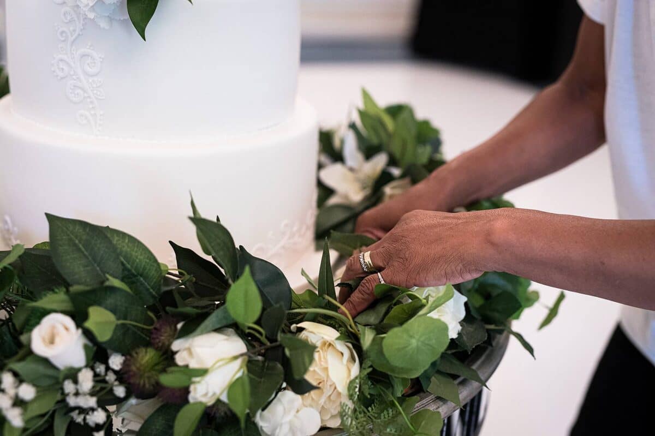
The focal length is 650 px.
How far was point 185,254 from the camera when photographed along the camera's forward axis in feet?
2.66

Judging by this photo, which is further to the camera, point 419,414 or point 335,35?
point 335,35

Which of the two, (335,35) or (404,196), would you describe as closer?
(404,196)

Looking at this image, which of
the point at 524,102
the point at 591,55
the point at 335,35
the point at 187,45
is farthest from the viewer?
the point at 335,35

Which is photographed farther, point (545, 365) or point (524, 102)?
point (524, 102)

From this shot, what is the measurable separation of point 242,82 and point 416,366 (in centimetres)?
50

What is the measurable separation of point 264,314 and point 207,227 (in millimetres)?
117

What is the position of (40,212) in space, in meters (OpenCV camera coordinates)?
(-0.43, -0.01, 0.98)

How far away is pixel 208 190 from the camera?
3.18 ft

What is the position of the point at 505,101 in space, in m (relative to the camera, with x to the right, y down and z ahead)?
(1.30, -0.85, 4.73)

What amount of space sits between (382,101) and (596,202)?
180cm

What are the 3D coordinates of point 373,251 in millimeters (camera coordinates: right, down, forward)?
(62, 45, 881)

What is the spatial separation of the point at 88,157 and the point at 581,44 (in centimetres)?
87

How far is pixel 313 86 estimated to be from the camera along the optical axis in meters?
4.57

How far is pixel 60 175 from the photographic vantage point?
0.94 m

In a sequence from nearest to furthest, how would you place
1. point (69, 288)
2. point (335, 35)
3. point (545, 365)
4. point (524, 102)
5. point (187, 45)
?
point (69, 288), point (187, 45), point (545, 365), point (524, 102), point (335, 35)

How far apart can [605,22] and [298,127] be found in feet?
1.73

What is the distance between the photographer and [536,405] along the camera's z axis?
159 centimetres

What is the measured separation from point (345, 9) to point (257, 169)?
5.60 meters

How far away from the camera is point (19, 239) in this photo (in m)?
1.02

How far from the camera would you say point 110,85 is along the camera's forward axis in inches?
35.9

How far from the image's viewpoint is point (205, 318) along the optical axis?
729 mm

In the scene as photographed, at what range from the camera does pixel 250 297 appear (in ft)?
2.19
